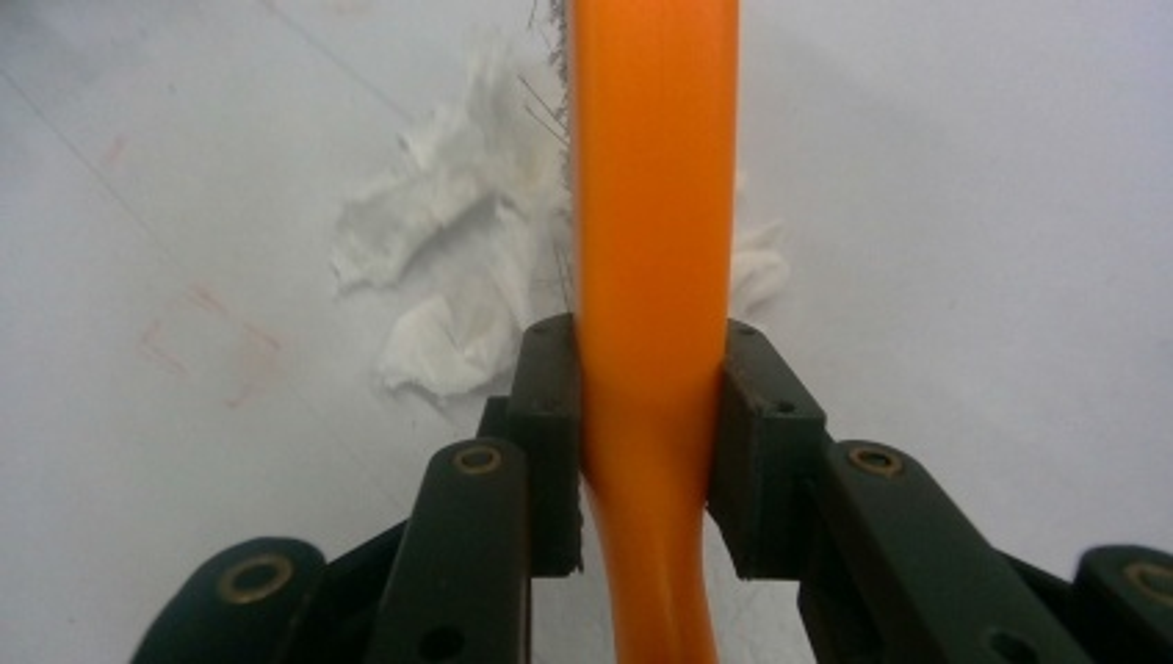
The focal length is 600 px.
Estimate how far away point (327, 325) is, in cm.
19.0
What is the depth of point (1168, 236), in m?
0.178
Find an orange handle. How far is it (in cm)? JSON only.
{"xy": [654, 48], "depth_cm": 7.8}
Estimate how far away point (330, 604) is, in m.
0.061
